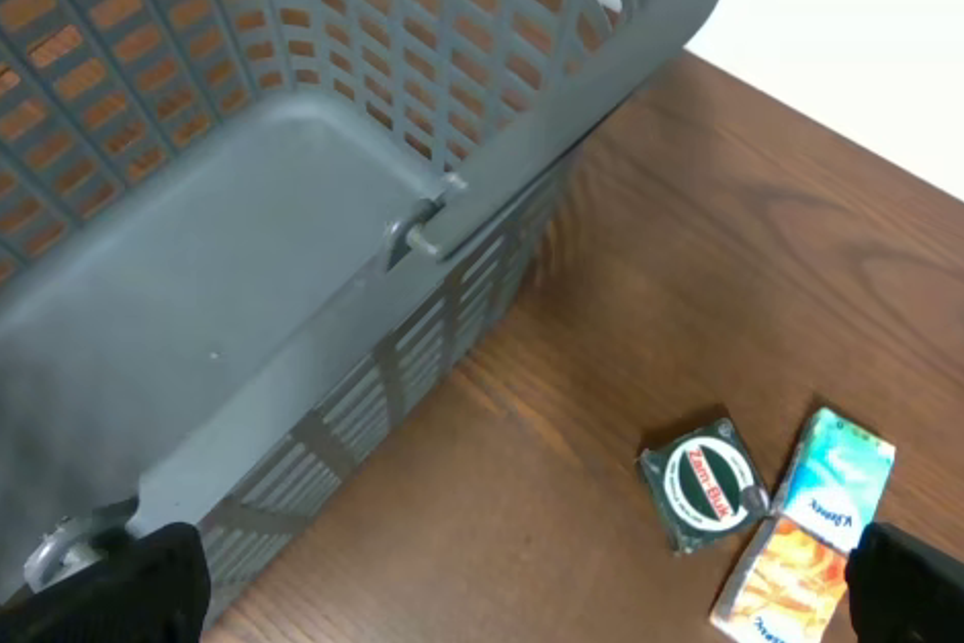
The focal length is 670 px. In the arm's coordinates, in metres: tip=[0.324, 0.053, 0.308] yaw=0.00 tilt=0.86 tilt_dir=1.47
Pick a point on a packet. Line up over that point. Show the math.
Packet: at (784, 590)
Where the gripper would land: (458, 599)
Gap right in the image ~ 0.183 m
Gap up in the image ~ 0.005 m
Image right, in the arm's axes = (cos(yaw), sin(yaw)) = (cos(0.00), sin(0.00)) = (1.000, 0.000)
Image up, in the arm's axes = (-sin(yaw), cos(yaw)) = (0.000, 1.000)
Move = gap right * image right + gap up * image up = 0.183 * (1.000, 0.000) + 0.005 * (0.000, 1.000) = (0.183, 0.005) m
Target = tip + move = (0.324, 0.053) + (0.183, 0.005) = (0.507, 0.058) m
Distance to move = sqrt(0.183**2 + 0.005**2) = 0.183 m
Lined up before moving (within 0.02 m)? 0.183 >= 0.02, so no
